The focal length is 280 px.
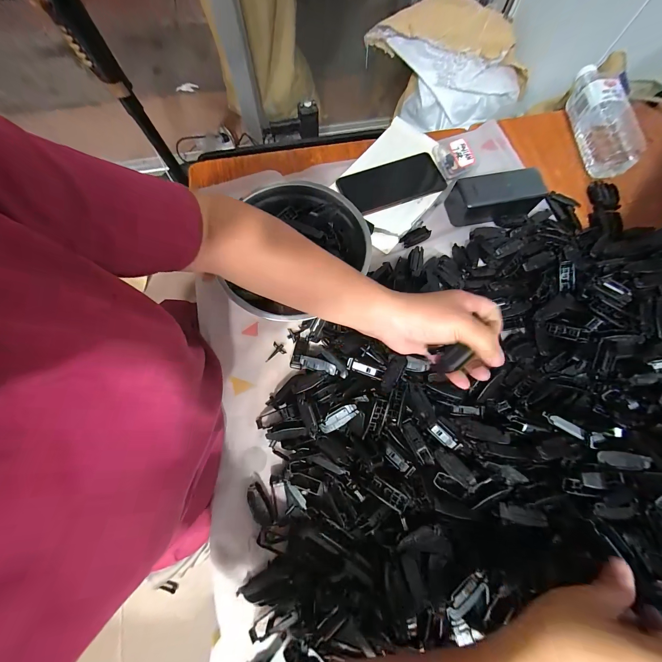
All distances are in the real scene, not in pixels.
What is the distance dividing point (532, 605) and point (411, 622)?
116 mm

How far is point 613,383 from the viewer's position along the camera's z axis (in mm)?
332

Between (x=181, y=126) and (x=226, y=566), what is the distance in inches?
73.26

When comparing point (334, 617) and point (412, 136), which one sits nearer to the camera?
point (334, 617)

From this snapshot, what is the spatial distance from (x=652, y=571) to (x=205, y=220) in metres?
0.511

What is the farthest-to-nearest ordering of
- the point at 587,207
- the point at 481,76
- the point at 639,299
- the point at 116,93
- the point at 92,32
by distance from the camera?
the point at 481,76
the point at 116,93
the point at 92,32
the point at 587,207
the point at 639,299

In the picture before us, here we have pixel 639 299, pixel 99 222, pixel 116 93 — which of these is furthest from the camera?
pixel 116 93

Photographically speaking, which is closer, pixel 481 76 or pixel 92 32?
pixel 92 32

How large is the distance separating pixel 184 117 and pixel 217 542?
1816 millimetres

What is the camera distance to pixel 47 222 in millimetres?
166

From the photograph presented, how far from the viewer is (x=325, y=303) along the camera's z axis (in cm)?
27.3

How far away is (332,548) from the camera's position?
0.981ft

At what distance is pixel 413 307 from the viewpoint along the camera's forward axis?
25.0cm

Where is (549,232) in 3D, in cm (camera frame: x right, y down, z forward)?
(31.9, -14.4, 41.0)

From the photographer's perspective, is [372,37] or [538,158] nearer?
[538,158]

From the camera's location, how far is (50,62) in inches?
24.61

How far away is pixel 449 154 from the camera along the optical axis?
0.453 meters

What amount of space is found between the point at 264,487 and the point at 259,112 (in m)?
1.415

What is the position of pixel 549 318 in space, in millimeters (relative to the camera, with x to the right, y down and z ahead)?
(286, -16, 368)

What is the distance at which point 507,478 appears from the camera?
292 millimetres

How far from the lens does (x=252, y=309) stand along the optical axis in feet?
1.127

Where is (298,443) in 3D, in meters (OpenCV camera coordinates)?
(-0.038, 0.135, 0.336)

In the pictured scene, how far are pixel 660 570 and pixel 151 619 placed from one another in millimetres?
1049
